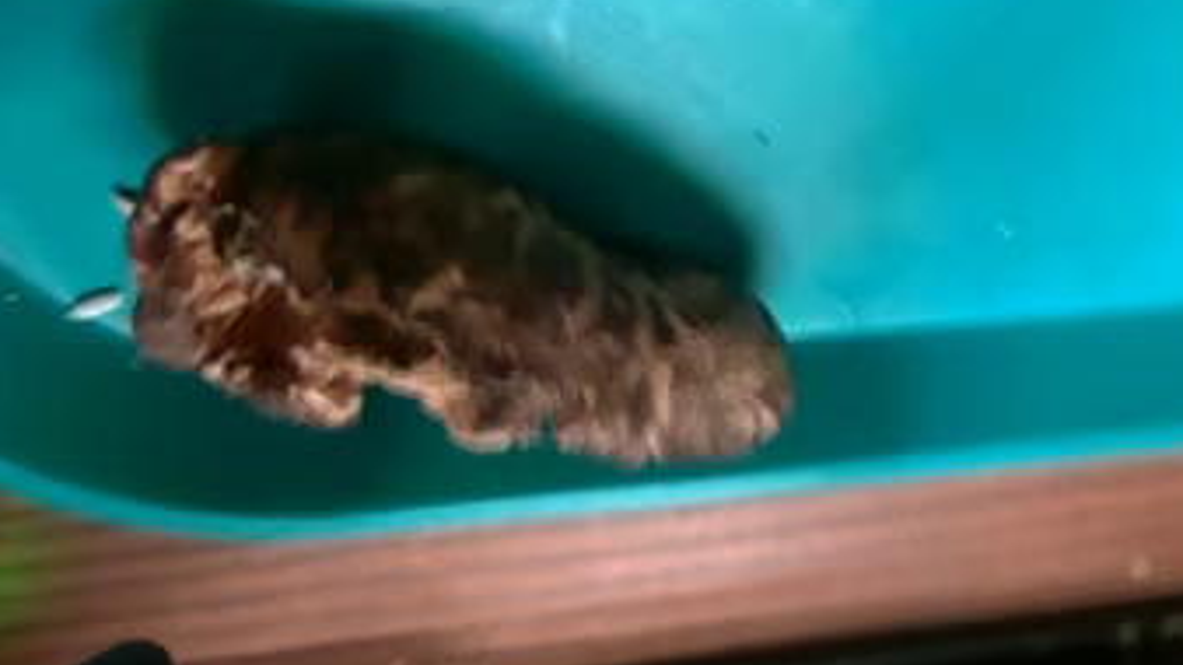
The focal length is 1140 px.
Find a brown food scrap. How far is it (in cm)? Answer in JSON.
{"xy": [348, 267], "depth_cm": 10.3}
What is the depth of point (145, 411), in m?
0.135
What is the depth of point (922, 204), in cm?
14.0
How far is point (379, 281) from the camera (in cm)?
10.4
